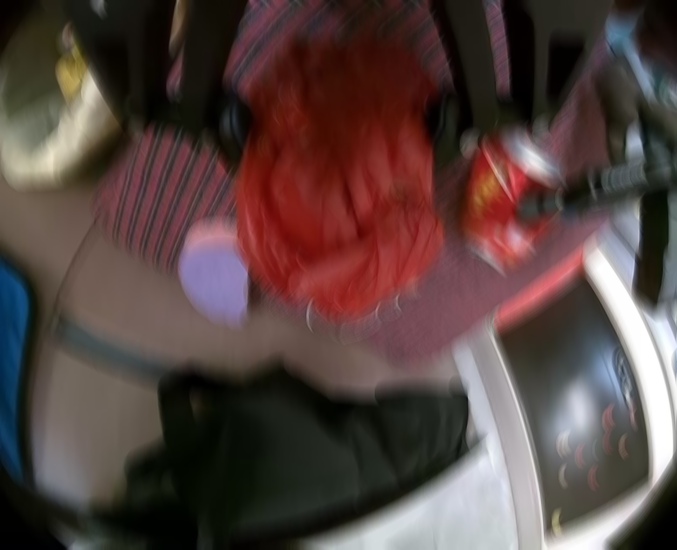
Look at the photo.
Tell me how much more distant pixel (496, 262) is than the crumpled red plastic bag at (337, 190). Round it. approximately 0.11 meters
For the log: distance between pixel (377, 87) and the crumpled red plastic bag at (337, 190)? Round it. approximately 0.04 meters
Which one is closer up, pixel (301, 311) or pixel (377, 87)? pixel (377, 87)
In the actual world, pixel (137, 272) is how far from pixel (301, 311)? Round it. approximately 0.20 meters
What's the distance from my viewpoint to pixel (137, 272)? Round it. approximately 0.20 meters
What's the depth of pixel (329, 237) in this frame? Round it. approximately 0.08 meters
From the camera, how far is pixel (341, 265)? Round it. approximately 0.08 meters
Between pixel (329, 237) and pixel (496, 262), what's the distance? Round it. approximately 0.16 meters
